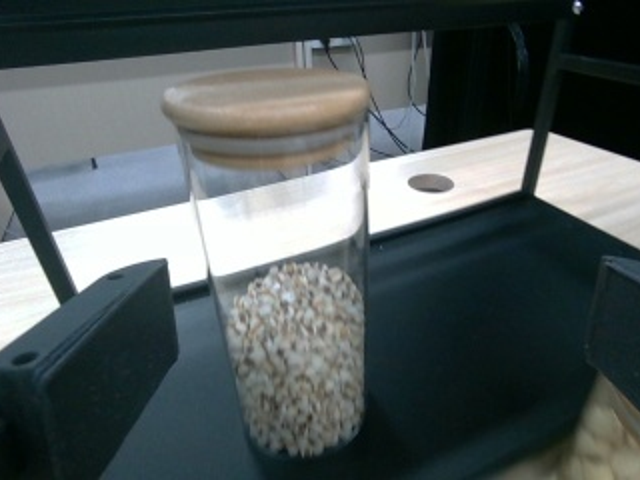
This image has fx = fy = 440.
Camera-to-tall jar at (x=279, y=263) range?
A: 23 centimeters B: 50 centimeters C: 34 centimeters D: 15 centimeters
D
How far is the spot at pixel (x=39, y=279) from me, looking through this camera?
A: 72 centimeters B: 37 centimeters
B
How far do you reckon the tall jar at (x=279, y=263) is from the spot at pixel (x=39, y=279)?
A: 66 centimeters B: 31 centimeters
B
If I'm looking through this camera, how far away is the spot at pixel (x=193, y=449)?
A: 10 centimeters B: 15 centimeters C: 7 centimeters D: 21 centimeters
D
Determine whether the spot at pixel (x=141, y=391) or the spot at pixel (x=613, y=203) is closer to the camera.
A: the spot at pixel (x=141, y=391) B: the spot at pixel (x=613, y=203)
A
